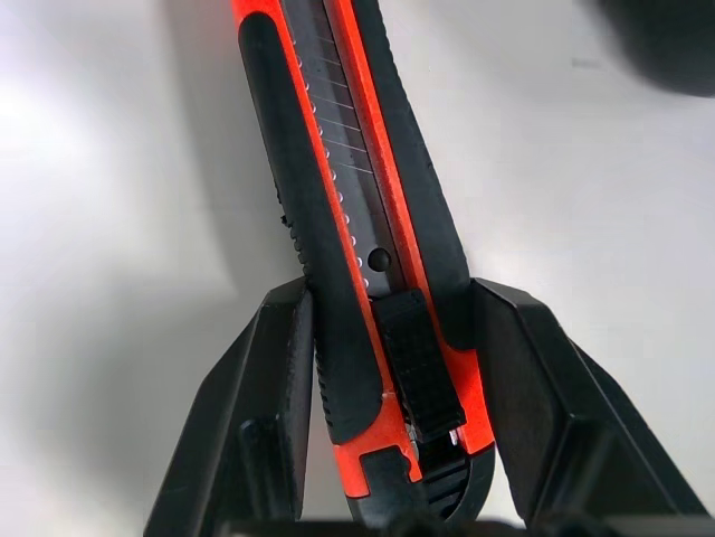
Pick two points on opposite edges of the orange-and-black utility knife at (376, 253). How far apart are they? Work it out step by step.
Actual size ~ 3.4 cm
Opposite edges: (304, 270), (457, 235)
Size in pixels = sqrt((457 - 304)**2 + (270 - 235)**2) = 157 px
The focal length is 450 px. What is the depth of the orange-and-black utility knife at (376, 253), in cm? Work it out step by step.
Depth = focal length * actual size / size in pixels = 450 * 3.4 / 157 = 9.7 cm
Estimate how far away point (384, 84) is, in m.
0.10
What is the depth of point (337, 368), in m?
0.09
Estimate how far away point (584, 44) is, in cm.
13.5
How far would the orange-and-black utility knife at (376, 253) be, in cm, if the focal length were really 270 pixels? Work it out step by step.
Depth = focal length * actual size / size in pixels = 270 * 3.4 / 157 = 5.8 cm
